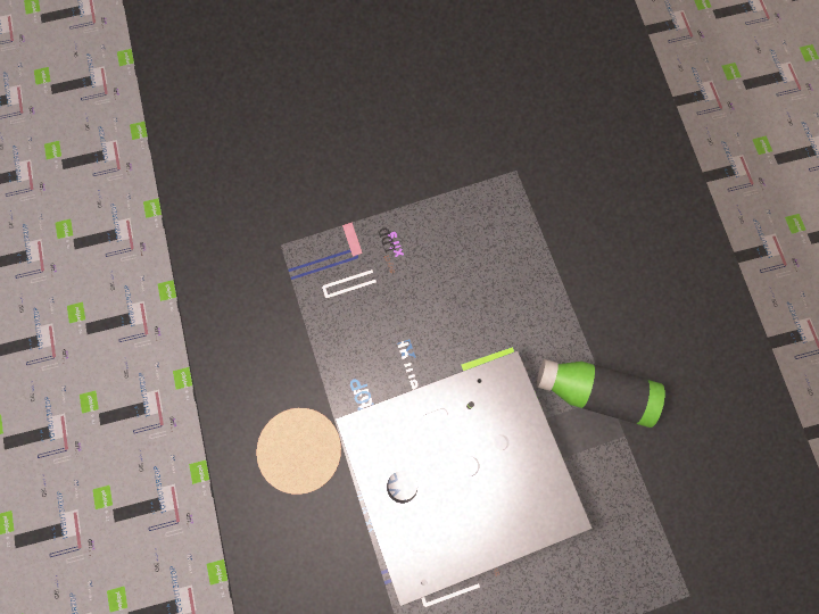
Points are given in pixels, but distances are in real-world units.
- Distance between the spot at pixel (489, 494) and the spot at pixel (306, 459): 7 inches
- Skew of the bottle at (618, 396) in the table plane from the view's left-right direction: 16°
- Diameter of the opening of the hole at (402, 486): 1 inch
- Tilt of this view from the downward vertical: 14°
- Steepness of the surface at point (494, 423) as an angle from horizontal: 0°
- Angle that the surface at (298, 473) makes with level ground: 0°
